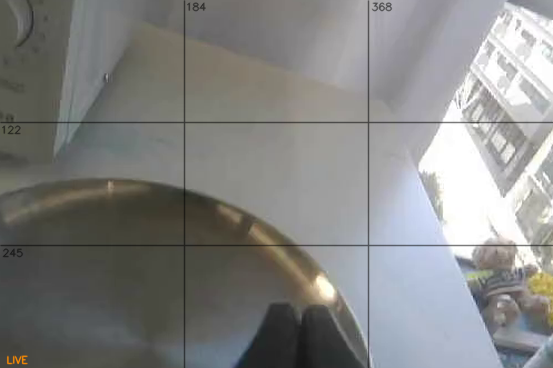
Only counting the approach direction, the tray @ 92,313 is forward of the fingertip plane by 17 centimeters.
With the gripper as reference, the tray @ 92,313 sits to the left.
